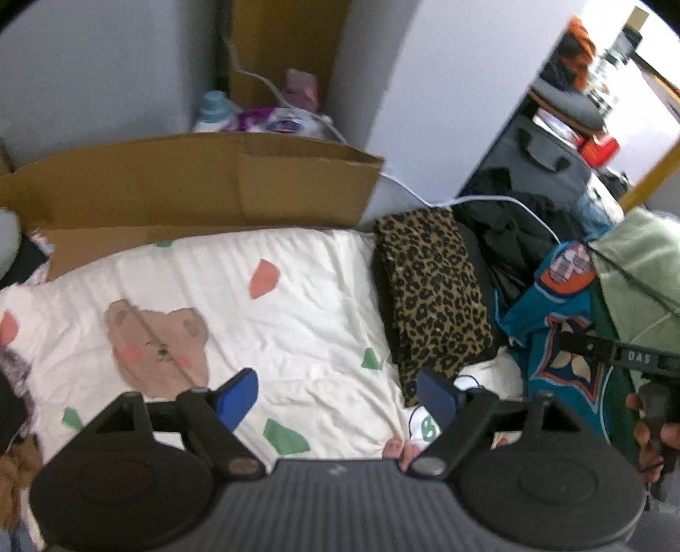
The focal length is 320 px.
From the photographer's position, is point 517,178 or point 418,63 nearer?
point 418,63

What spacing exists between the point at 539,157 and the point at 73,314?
3.485 ft

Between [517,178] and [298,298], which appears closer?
[298,298]

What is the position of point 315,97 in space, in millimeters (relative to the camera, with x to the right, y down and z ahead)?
(-48, -384, 502)

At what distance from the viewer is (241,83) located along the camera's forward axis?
51.2 cm

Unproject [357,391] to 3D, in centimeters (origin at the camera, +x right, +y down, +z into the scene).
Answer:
(2.5, 14.0, 48.0)

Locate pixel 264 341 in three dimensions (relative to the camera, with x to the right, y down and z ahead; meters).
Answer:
(-0.120, 0.062, 0.481)

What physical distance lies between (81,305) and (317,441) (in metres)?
0.468

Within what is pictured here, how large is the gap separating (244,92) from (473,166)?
484 millimetres

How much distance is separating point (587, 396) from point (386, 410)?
1.076 feet

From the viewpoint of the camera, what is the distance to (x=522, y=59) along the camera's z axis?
0.293 meters

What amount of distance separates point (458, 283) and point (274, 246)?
13.11 inches

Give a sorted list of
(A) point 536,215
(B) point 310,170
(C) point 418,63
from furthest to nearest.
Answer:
(A) point 536,215
(B) point 310,170
(C) point 418,63

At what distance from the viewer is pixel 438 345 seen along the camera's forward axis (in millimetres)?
496

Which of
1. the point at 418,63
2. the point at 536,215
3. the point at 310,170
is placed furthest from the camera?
the point at 536,215

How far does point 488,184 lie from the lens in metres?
0.643

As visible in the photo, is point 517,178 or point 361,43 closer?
point 361,43

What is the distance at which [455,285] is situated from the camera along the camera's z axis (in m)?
0.527

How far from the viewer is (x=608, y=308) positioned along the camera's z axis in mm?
328

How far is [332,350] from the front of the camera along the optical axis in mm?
496

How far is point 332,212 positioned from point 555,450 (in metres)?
0.522

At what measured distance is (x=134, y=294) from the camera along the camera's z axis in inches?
17.94

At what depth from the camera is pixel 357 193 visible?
486 mm
